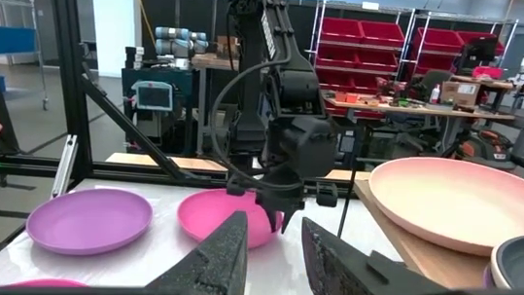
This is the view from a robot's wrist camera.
With 12 o'clock as straight ahead, which is closer to the direction of the pink plate at (462, 203) for a viewer at the camera looking where it looks: 3 o'clock or 9 o'clock?
=> 3 o'clock
Is less or more of the dark grey plate at (522, 257) found on the photo's left half than on its right half?
=> Less
